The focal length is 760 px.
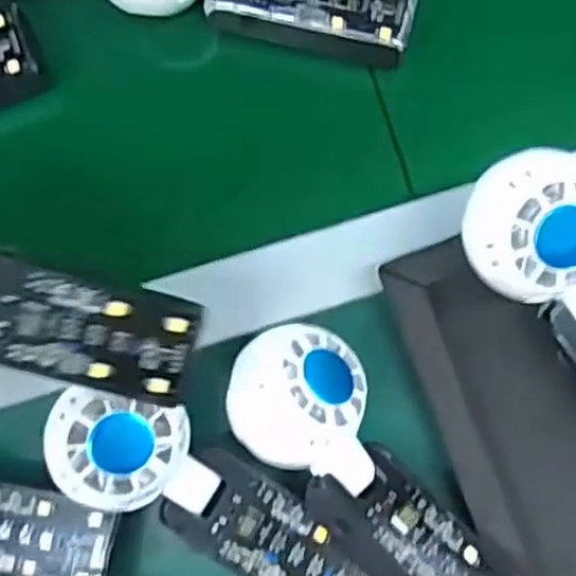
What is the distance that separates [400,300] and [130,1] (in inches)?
7.92

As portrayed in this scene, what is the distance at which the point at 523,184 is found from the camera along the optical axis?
0.303m

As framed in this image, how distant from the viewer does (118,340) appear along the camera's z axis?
31.7 centimetres

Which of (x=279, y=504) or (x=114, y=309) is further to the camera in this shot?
(x=279, y=504)

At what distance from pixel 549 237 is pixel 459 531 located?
0.140 meters

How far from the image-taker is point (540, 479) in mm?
361

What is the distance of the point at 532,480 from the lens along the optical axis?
360 millimetres

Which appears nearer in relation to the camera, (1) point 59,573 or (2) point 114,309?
(2) point 114,309

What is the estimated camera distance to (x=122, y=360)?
322 millimetres

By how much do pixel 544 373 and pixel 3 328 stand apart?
0.814ft

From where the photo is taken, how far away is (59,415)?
0.340 meters

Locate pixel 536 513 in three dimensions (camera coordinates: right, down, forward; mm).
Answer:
(118, 107, 357)

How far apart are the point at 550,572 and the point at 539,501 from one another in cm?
3.3

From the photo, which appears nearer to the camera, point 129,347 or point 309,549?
point 129,347

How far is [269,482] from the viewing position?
361mm

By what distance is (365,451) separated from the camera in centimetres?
35.1

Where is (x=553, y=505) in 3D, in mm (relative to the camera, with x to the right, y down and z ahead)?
(127, 104, 360)

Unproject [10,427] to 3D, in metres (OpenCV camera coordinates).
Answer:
(-0.151, 0.076, 0.420)

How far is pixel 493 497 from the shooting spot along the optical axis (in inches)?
13.81

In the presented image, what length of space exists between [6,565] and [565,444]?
27.3cm

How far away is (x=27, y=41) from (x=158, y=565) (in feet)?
0.920
